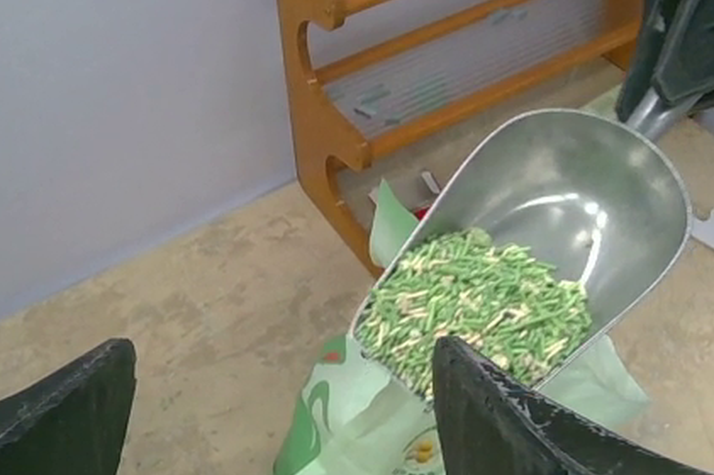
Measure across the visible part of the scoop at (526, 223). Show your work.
True size ≈ 7.9 cm
Endpoints: (457, 173), (637, 303)
Size in the image = sqrt((637 - 457)^2 + (303 - 173)^2) = 222 px
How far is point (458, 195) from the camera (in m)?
0.25
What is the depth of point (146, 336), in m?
0.71
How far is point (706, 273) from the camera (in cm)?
70.0
